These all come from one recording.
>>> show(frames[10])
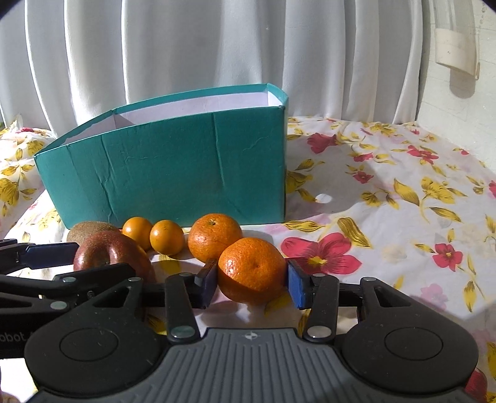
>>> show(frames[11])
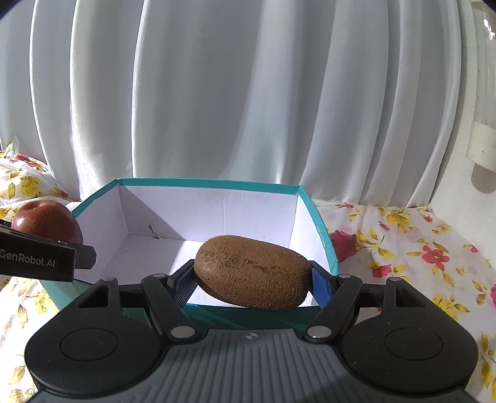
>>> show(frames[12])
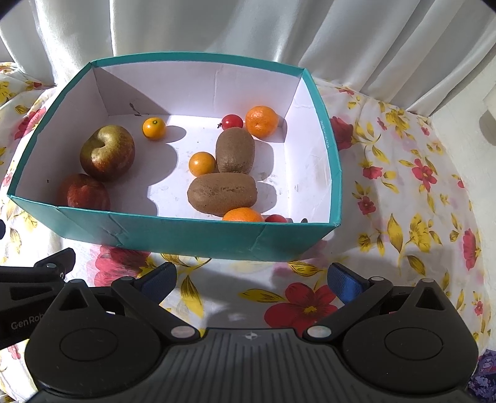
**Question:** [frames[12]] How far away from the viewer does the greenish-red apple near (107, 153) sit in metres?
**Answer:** 0.210 meters.

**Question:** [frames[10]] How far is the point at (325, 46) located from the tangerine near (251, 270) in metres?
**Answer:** 0.496 meters.

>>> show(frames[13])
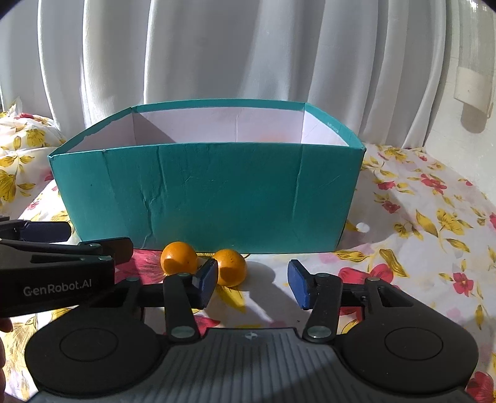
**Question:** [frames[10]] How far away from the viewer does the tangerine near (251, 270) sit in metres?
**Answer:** 0.122 meters.

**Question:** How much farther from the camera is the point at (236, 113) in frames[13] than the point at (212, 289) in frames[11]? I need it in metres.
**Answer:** 0.222 meters.

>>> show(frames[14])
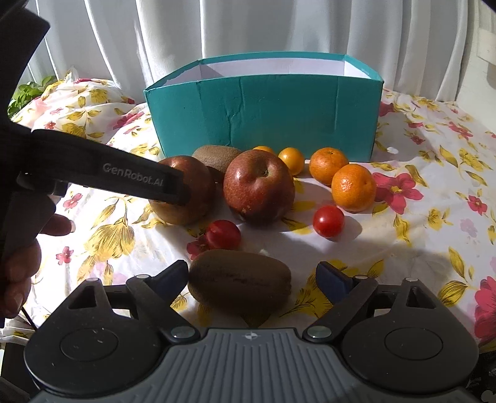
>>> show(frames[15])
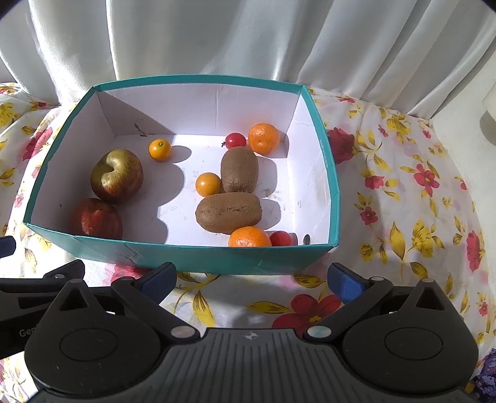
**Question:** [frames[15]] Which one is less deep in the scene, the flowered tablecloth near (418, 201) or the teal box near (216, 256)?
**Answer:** The teal box.

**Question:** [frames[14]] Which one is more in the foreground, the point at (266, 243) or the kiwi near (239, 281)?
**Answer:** The kiwi near (239, 281).

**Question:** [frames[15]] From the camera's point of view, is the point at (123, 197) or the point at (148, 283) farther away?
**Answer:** The point at (123, 197).

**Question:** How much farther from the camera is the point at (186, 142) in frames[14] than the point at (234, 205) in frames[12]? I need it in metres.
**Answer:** 0.051 meters.

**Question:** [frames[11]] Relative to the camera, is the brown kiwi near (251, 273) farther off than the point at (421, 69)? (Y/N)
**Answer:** N.

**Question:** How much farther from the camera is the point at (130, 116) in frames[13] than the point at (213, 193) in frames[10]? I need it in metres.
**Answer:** 0.118 meters.

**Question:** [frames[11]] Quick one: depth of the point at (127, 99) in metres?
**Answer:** 0.364 meters.

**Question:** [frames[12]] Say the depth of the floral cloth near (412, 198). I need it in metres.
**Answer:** 0.327 meters.

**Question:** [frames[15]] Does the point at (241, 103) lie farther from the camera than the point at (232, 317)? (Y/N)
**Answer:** Y.

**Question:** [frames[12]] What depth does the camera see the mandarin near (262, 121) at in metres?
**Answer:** 0.289 meters.

